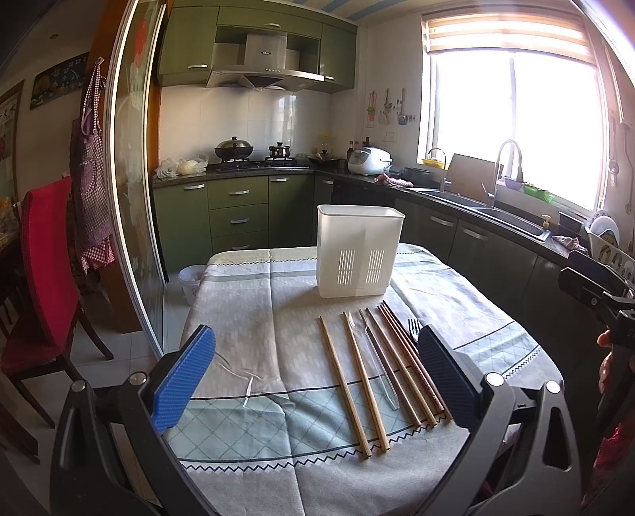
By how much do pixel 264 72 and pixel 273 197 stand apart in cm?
103.3

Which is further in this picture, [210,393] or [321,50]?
[321,50]

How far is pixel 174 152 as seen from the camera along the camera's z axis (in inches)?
67.84

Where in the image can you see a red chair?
(44, 278)

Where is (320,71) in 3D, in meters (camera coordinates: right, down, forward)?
(0.044, -1.655, 1.674)

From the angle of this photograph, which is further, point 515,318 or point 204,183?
point 204,183

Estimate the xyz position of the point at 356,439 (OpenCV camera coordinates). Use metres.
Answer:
(0.044, 0.188, 0.203)

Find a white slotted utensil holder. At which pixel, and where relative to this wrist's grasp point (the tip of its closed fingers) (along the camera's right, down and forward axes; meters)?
(358,250), offset (0.072, -0.051, 0.271)

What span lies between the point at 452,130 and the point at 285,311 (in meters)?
1.802

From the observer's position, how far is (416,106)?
1.500 metres

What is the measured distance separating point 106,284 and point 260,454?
1.339 meters

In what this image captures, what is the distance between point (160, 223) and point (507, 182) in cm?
229.5

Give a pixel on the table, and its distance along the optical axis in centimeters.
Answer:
(254, 301), 42.1 centimeters

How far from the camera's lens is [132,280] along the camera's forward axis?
0.734 m

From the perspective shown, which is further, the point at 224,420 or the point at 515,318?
the point at 515,318

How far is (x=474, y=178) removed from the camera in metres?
1.234

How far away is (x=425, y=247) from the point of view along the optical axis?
1.123 metres

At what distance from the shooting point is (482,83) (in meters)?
1.054

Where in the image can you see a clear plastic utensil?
(378, 364)

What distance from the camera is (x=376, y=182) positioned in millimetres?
1331

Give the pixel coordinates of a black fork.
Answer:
[414,329]

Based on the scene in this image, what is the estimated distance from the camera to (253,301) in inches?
16.58
